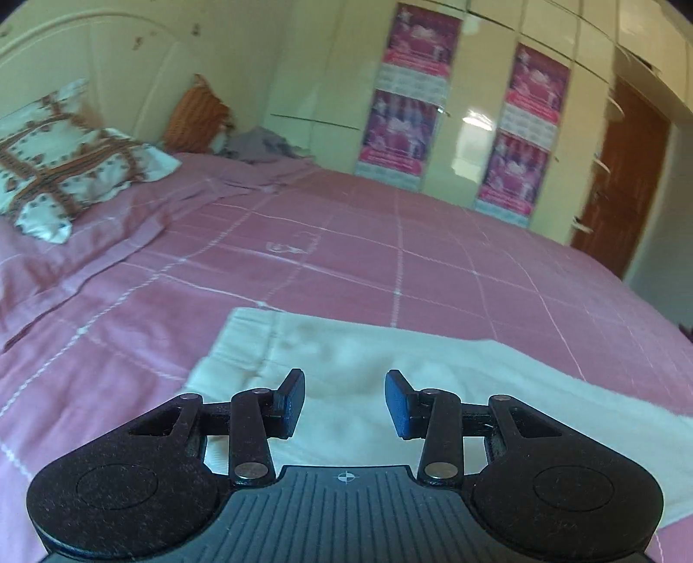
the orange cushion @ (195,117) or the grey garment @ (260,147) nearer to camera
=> Pretty sure it's the orange cushion.
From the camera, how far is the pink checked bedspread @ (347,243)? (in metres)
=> Somewhere near 0.580 m.
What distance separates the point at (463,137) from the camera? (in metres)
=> Approximately 1.701 m.
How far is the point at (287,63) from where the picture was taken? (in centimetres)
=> 157.4 cm, roughly.
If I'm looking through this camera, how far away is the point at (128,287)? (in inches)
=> About 12.7 in.
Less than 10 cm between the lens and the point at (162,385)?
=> no
